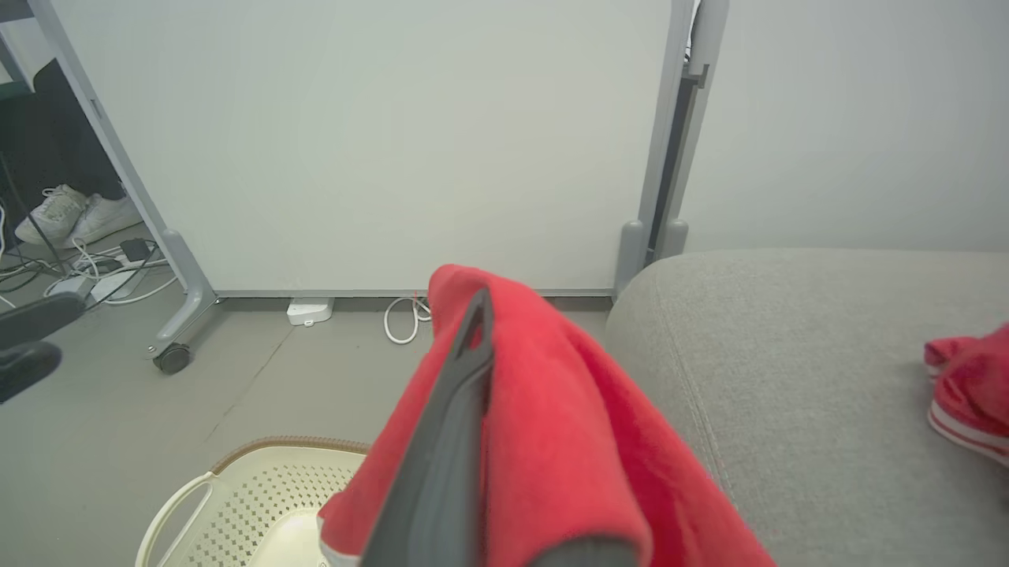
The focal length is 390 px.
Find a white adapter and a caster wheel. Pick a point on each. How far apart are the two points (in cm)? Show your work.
White adapter: pixel (310, 309), depth ≈ 90.0 cm
Caster wheel: pixel (173, 359), depth ≈ 78.5 cm
Offset across the image ≈ 25.6 cm
Depth offset = 90.0 - 78.5 = 11.5 cm
Distance = √(offset across the image² + depth offset²) = √(25.6² + 11.5²) = 28.1 cm
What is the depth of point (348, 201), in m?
0.738
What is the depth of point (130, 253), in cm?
115.7
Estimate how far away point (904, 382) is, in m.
0.250
